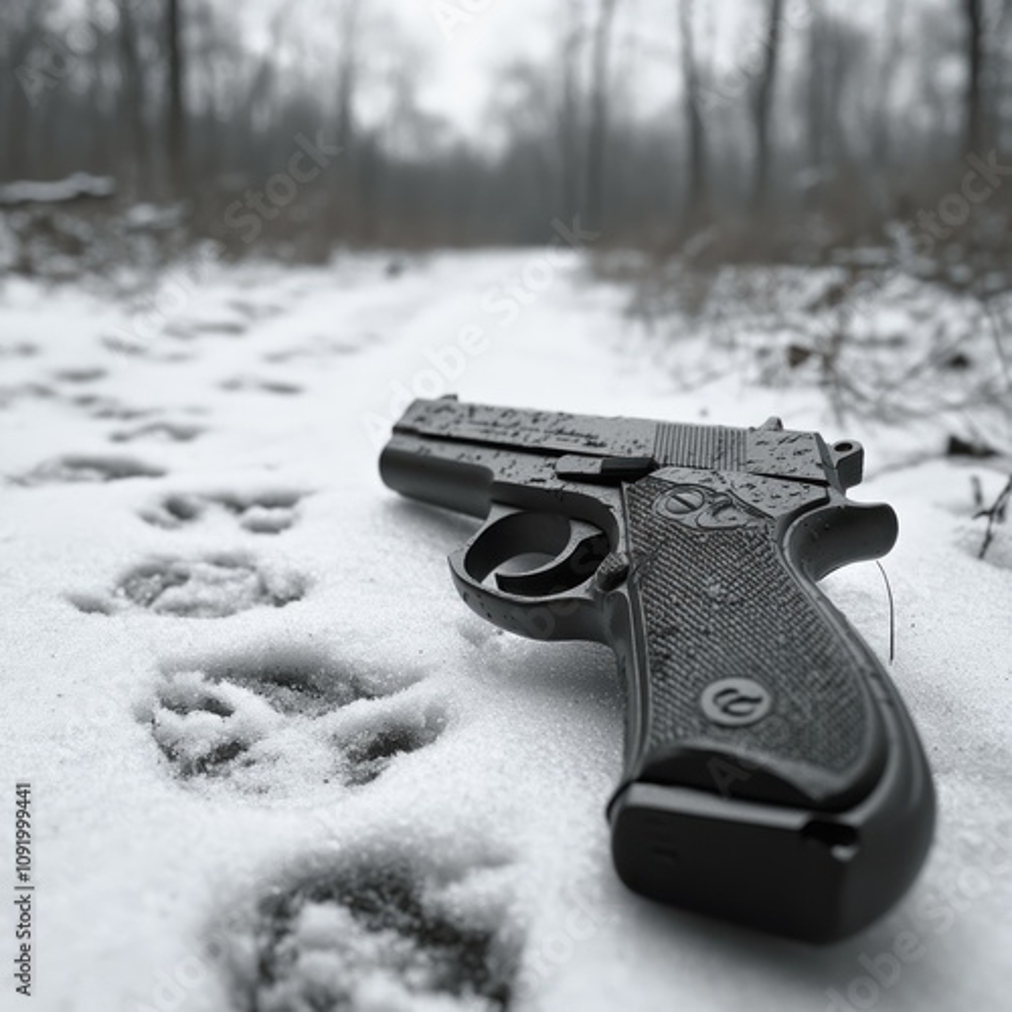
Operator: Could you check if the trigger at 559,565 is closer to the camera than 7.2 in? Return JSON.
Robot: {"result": false}
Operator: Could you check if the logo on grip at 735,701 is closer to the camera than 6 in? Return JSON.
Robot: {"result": false}
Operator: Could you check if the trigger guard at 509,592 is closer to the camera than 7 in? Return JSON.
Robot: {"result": false}
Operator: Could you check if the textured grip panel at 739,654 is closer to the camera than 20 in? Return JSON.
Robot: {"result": true}
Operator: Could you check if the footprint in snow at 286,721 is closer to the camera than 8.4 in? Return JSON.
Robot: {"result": false}
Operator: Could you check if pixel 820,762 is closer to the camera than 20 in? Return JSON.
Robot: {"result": true}
